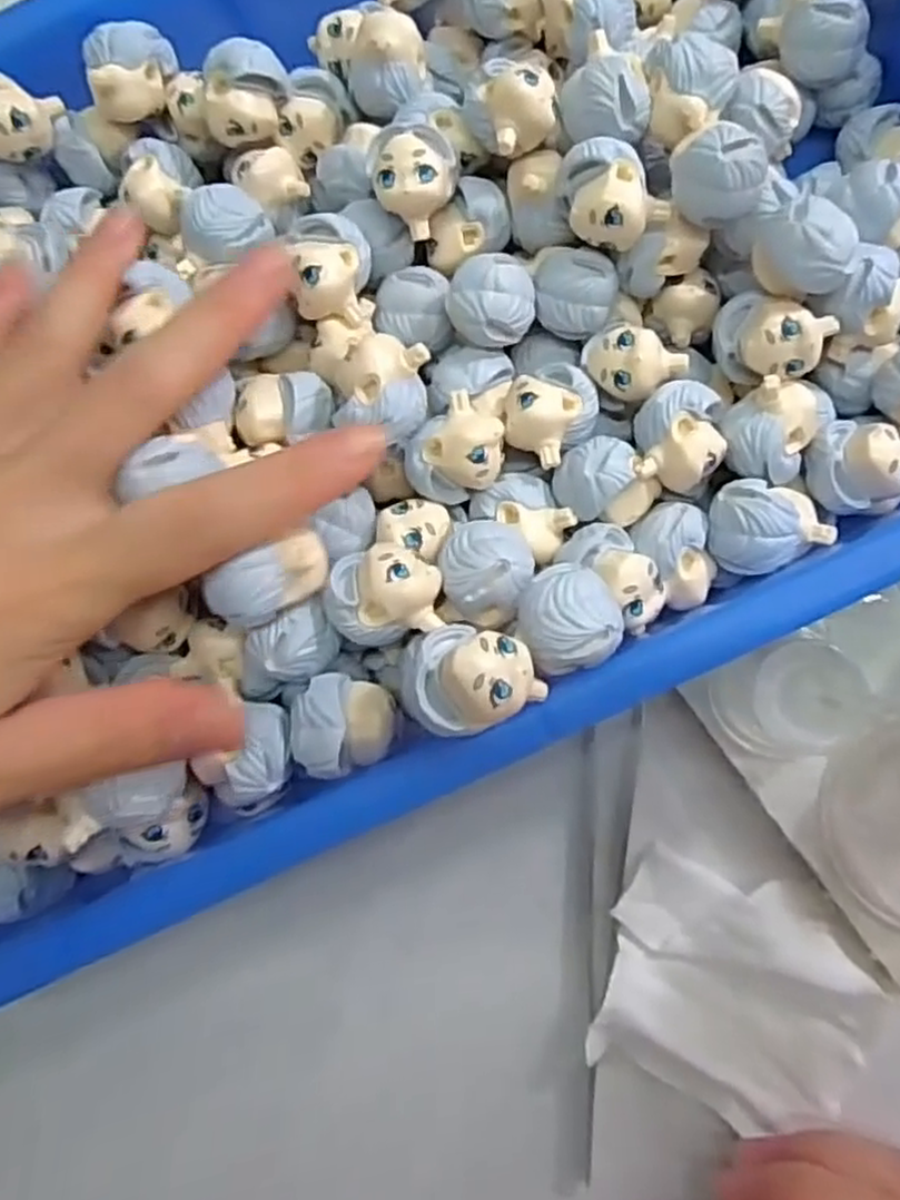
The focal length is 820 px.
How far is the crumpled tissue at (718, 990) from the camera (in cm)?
22.4
